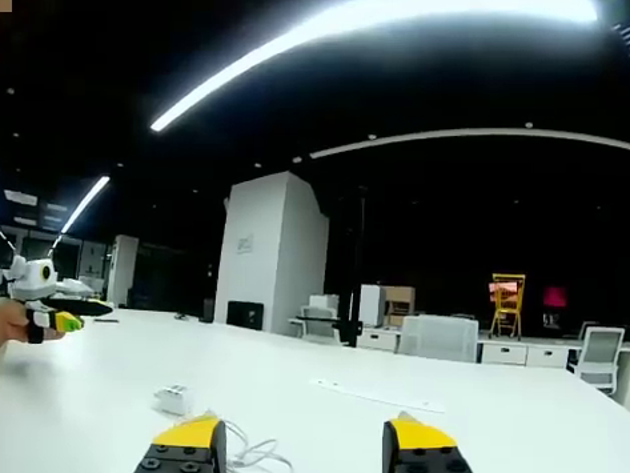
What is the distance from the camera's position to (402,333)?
1476 mm

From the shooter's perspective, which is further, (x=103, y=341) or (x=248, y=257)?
(x=248, y=257)

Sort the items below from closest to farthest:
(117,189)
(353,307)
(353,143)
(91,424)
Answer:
(91,424) < (353,307) < (353,143) < (117,189)

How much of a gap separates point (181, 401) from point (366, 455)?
0.24m

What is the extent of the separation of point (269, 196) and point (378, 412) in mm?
3180

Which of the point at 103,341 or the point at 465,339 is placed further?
the point at 465,339

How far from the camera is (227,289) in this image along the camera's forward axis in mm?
3345

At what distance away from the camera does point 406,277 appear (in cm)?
382.4

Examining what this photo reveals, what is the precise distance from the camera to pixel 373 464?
221 millimetres

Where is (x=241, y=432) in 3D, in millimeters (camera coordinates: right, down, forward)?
(-88, 233, 272)

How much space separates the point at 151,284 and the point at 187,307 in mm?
1109

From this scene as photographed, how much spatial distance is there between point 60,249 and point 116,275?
1624 millimetres

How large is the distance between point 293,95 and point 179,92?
1087 mm

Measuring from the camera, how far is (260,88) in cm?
227.0

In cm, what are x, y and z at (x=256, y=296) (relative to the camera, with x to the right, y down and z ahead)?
(-66.7, 67.5, 311.0)

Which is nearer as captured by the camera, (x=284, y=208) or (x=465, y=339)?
(x=465, y=339)

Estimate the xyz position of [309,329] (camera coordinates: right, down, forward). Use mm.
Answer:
(-51, 955, 2786)

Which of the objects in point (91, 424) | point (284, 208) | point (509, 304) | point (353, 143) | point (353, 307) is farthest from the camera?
point (284, 208)

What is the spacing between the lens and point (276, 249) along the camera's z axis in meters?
3.15

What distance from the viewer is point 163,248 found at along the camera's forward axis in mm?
4649

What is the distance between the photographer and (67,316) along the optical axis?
277 mm

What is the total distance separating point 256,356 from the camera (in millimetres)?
767

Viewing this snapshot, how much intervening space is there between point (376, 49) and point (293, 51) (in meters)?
0.62
